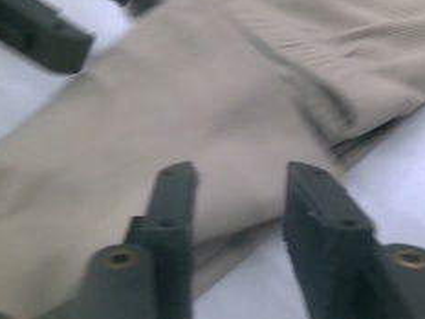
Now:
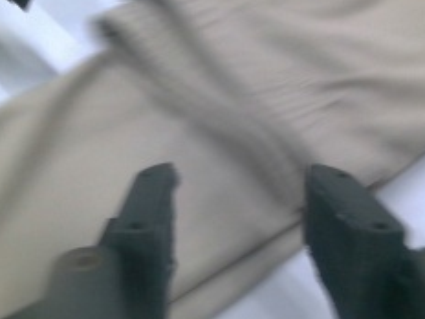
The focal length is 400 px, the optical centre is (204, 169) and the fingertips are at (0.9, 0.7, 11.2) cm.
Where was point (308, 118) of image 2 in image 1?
[330, 63]
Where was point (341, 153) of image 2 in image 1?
[363, 91]
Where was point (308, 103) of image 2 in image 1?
[328, 53]
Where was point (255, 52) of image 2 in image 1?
[272, 17]
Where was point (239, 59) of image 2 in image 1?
[257, 24]
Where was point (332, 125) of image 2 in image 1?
[353, 68]
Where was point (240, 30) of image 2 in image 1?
[257, 1]
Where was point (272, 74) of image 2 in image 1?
[290, 34]
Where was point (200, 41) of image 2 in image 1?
[221, 12]
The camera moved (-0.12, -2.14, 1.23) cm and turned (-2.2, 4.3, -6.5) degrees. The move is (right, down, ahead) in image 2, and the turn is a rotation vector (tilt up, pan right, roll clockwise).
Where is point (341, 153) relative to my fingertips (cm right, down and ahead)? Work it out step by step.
Match in image 1: (363, 91)
Lens distortion: small
Without the rotation = (363, 91) rotated by (2.2, -4.3, 6.5) degrees = (339, 94)
Parallax in y = 94 - 153 = -59 px
Pixels from centre = 94 - 169 = -75 px
Depth = (focal length * move down - pixels from centre * move ahead) / parallax = (400 * (-2.14) - (-75) * 1.23) / (-59) = (-856 - (-92.25)) / (-59) = -763.75 / (-59) = 12.9 cm
Right of the camera = (x - centre x) * depth / focal length = (341 - 204) * 12.9 / 400 = 4.4 cm
Down from the camera = (y - centre y) * depth / focal length = (153 - 169) * 12.9 / 400 = -0.5 cm
From the fingertips = (right, down, depth) - fingertips = (4.4, -0.5, 12.9) - (0.9, 0.7, 11.2) = (3.5, -1.2, 1.7) cm
Between the fingers? no
